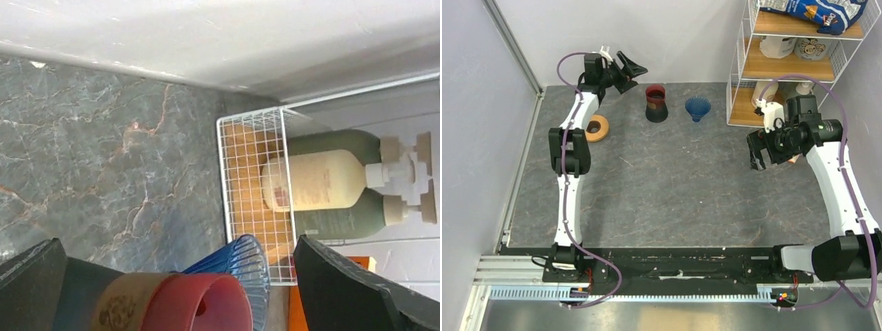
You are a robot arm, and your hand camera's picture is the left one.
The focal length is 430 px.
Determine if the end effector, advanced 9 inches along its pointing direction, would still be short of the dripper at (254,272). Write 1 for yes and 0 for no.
0
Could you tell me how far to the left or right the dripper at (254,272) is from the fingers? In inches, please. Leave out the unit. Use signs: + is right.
+2.6
